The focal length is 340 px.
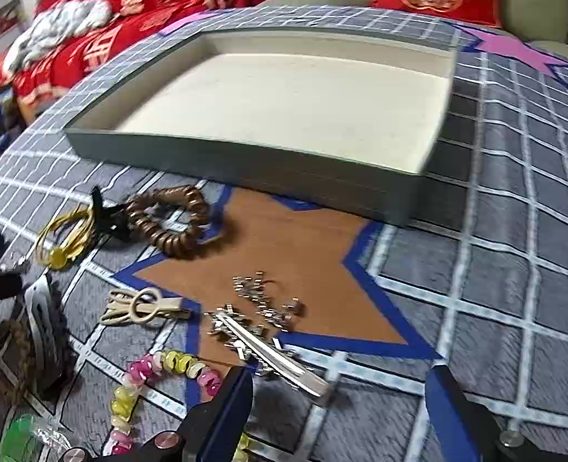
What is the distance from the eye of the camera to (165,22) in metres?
1.092

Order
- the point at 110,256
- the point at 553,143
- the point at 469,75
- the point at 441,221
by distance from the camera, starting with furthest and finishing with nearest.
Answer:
the point at 469,75 > the point at 553,143 > the point at 110,256 > the point at 441,221

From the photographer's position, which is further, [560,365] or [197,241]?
[197,241]

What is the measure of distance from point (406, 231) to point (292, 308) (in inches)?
2.73

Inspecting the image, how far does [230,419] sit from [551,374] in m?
0.131

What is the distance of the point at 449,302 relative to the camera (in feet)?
0.438

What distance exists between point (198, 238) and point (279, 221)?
1.67 inches

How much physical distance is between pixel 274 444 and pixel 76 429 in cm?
10.0

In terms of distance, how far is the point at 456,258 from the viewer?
148 millimetres

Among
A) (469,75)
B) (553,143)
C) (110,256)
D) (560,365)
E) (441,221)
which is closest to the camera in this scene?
(560,365)

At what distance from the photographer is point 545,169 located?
0.184 metres

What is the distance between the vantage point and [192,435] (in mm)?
72

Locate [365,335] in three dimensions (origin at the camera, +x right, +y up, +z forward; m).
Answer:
(0.033, -0.042, 0.130)

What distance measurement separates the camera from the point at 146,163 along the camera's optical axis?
225 mm

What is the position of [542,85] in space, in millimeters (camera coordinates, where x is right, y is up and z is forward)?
(283, 187, 282)

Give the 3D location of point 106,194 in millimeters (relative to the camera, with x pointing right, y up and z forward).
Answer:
(-129, 31, 222)

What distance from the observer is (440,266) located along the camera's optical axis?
0.146 metres

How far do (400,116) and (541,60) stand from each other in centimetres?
34.9

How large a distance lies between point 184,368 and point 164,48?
1.632 feet

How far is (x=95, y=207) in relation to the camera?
17.4 cm

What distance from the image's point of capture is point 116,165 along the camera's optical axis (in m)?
0.246

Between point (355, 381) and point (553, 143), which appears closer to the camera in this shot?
point (355, 381)

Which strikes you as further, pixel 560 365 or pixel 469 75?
pixel 469 75
